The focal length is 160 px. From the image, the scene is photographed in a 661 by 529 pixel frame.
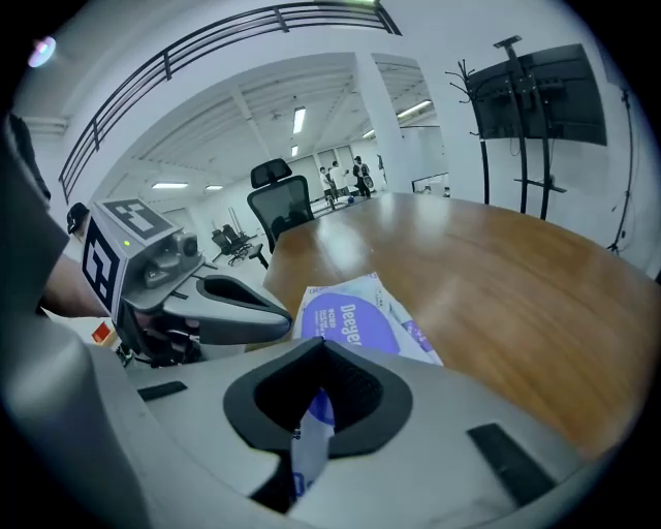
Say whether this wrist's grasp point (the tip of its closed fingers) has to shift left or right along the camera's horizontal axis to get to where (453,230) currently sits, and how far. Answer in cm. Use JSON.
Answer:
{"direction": "right", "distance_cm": 25.8}

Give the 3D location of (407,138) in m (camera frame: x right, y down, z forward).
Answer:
(1.166, -1.820, 1.789)

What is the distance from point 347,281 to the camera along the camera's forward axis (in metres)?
0.249

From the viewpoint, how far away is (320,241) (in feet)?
1.467

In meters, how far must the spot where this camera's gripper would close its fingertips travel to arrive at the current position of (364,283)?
0.140

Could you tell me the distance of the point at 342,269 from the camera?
0.938ft

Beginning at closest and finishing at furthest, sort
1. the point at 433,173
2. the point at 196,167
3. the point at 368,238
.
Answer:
1. the point at 368,238
2. the point at 433,173
3. the point at 196,167

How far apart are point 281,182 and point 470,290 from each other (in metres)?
1.348

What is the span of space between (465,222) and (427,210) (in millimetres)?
139

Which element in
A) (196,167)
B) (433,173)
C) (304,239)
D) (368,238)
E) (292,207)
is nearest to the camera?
(368,238)

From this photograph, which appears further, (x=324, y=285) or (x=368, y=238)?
(x=368, y=238)

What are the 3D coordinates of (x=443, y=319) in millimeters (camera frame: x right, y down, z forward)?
(119, 59, 135)

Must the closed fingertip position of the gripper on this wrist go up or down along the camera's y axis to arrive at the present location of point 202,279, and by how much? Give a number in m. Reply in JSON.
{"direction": "up", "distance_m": 0.037}

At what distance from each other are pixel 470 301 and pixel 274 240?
129.5 centimetres

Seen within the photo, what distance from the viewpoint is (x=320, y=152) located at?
443.0 centimetres

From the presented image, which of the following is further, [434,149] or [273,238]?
[434,149]

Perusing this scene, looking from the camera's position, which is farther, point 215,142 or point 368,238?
point 215,142

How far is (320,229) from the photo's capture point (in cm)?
54.5

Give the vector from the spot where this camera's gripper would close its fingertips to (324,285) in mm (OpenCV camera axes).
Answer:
(2, -15, 154)

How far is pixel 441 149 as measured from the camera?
1964 mm

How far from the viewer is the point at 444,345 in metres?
0.114

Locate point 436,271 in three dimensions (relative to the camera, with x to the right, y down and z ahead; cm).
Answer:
(15.2, 1.2, 19.4)

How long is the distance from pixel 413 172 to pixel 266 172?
2125mm

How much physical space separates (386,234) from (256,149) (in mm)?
4481

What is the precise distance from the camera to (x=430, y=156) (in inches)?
77.98

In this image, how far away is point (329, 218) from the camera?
63.9cm

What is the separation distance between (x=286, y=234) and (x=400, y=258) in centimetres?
51.5
